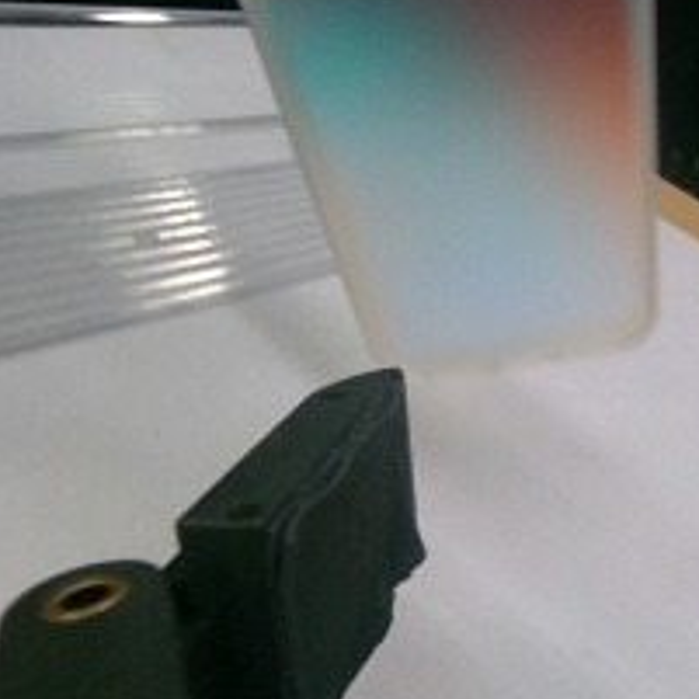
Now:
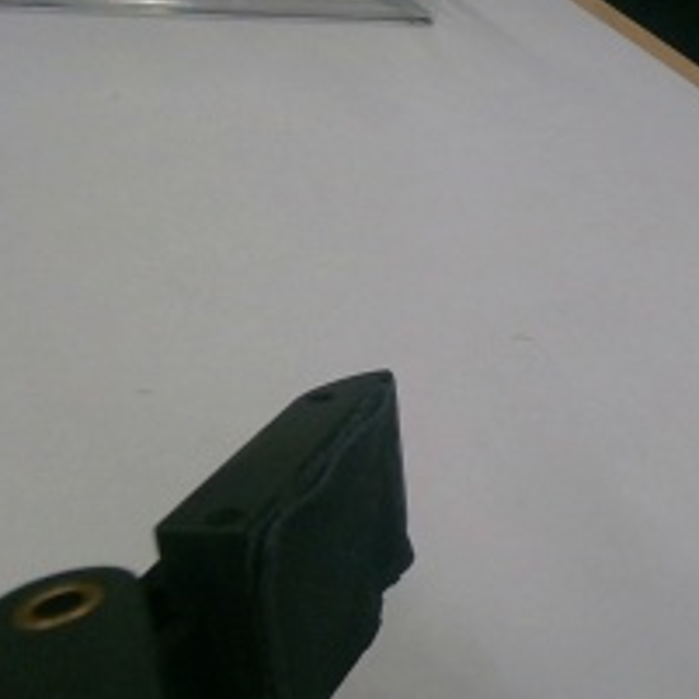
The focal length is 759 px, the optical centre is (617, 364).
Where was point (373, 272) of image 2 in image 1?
[425, 603]
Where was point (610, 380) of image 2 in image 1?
[675, 690]
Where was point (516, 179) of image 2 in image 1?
[551, 429]
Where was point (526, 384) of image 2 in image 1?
out of view
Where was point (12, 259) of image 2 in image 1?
hidden
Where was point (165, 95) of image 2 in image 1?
[200, 411]
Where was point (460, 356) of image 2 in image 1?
out of view
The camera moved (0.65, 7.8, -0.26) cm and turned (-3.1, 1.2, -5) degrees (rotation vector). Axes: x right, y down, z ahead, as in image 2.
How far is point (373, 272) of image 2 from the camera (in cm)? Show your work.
Match in image 1: (425, 603)
Lens distortion: small
Without the rotation = (425, 603) rotated by (3.1, -1.2, 5) degrees = (393, 542)
Parallax in y = 542 - 272 = 270 px
Pixels from centre = 542 - 364 = 178 px
Depth = (focal length · move down - pixels from centre · move ahead) / parallax = (759 · 7.8 - 178 · (-0.26)) / 270 = (5920.2 - (-46.28)) / 270 = 5966.48 / 270 = 22.1 cm
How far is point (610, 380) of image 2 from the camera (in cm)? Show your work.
Match in image 1: (675, 690)
Lens distortion: small
Without the rotation = (675, 690) rotated by (3.1, -1.2, 5) degrees = (632, 645)
Parallax in y = 645 - 380 = 265 px
Pixels from centre = 645 - 364 = 281 px
Depth = (focal length · move down - pixels from centre · move ahead) / parallax = (759 · 7.8 - 281 · (-0.26)) / 265 = (5920.2 - (-73.06)) / 265 = 5993.26 / 265 = 22.6 cm
